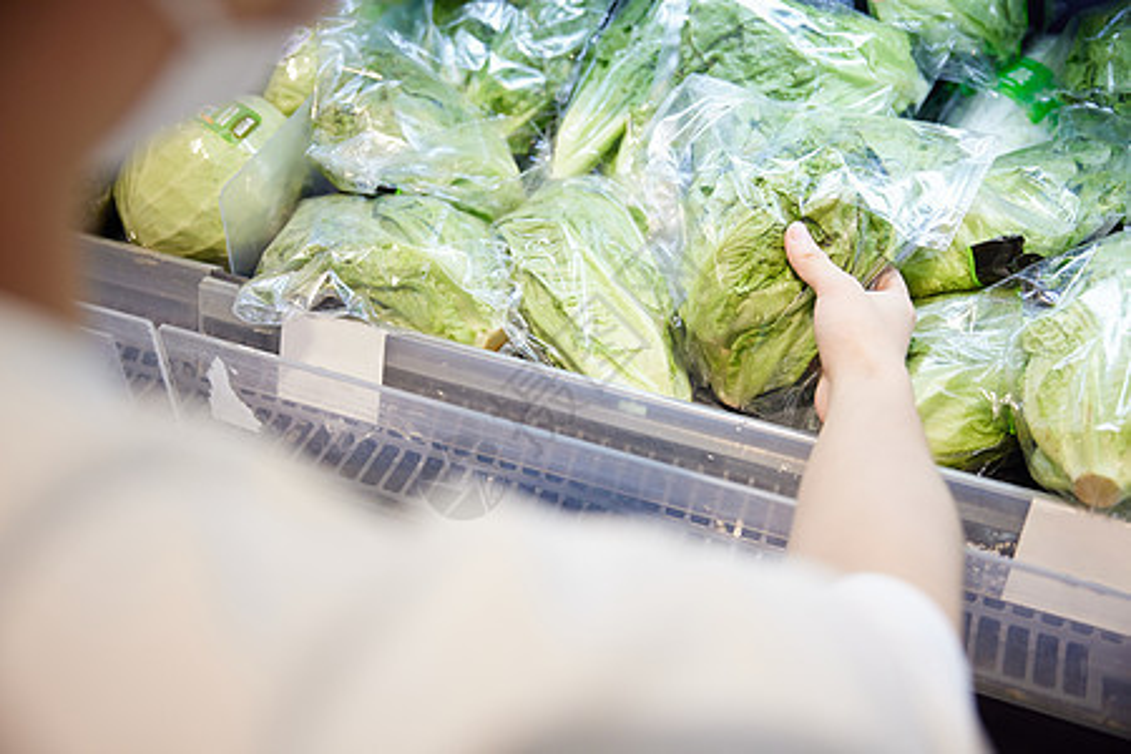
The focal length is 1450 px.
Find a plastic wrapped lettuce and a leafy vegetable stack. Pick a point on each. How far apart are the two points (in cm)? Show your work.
Plastic wrapped lettuce: pixel (775, 187), depth ≈ 104.1 cm
Leafy vegetable stack: pixel (594, 285), depth ≈ 109.7 cm
Offset in the image plane ≈ 14.5 cm
Depth offset = 109.7 − 104.1 = 5.6 cm
Total distance = √(offset in the image plane² + depth offset²) = √(14.5² + 5.6²) = 15.5 cm
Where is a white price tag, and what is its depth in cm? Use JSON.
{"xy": [333, 358], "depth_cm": 107.3}
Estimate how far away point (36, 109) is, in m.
0.613
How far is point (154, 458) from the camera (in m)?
0.633
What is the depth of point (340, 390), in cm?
102.0
